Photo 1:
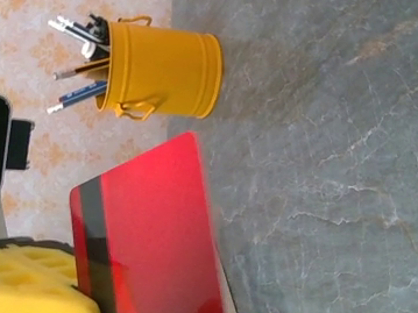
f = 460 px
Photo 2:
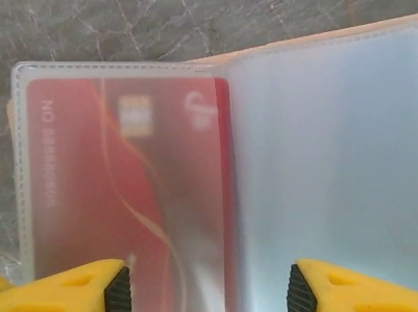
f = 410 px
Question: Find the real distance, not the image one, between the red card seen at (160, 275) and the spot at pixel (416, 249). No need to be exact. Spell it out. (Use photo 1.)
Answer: Nineteen centimetres.

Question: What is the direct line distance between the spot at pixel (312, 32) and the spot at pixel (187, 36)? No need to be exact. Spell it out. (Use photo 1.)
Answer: Seventeen centimetres.

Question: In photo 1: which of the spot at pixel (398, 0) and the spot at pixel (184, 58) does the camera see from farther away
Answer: The spot at pixel (184, 58).

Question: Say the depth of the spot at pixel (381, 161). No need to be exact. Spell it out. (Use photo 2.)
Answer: Ten centimetres.

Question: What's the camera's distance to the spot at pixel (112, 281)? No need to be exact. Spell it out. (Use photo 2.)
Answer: Eight centimetres.

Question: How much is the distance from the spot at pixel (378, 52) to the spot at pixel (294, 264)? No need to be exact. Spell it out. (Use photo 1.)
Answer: Sixteen centimetres.

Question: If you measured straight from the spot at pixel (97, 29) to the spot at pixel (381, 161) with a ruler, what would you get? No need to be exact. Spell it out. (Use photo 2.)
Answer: Ten centimetres.

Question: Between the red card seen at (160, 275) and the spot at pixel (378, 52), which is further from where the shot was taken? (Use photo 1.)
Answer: The spot at pixel (378, 52).

